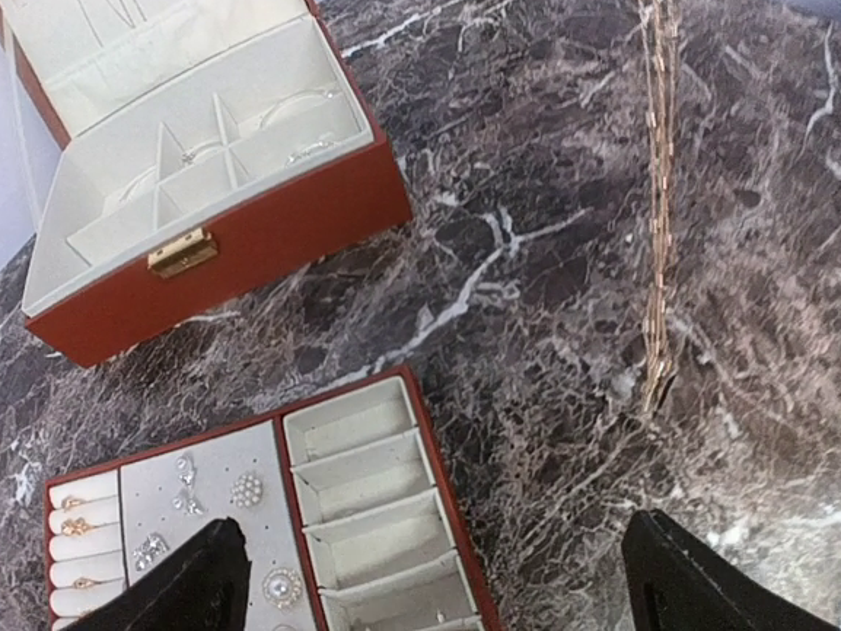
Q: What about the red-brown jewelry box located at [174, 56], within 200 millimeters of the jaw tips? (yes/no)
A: no
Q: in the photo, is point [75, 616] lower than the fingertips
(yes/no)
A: yes
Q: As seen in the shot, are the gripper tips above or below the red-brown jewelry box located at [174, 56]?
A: below
